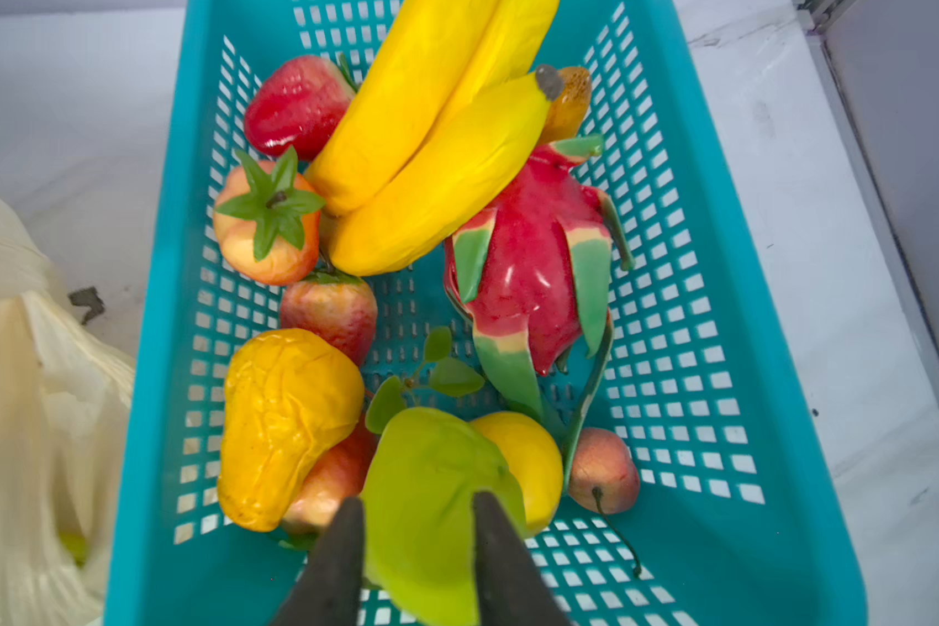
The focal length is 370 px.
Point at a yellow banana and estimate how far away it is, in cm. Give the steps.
Position in the image: (448, 8)
Opposite edges: (370, 70), (440, 109)
Size in pixels = √((440 − 370)² + (109 − 70)²) = 80 px
True size ≈ 3.4 cm
Depth = focal length × true size / size in pixels = 370 × 3.4 / 80 = 15.7 cm
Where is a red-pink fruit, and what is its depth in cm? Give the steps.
Position in the image: (301, 102)
Opposite edges: (268, 155), (326, 60)
Size in pixels = √((326 − 268)² + (155 − 60)²) = 111 px
True size ≈ 6.5 cm
Depth = focal length × true size / size in pixels = 370 × 6.5 / 111 = 21.7 cm
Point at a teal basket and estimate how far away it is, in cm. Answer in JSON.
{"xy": [732, 526], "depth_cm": 15.6}
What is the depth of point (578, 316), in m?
0.18
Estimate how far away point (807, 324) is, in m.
0.25
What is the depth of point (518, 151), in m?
0.14
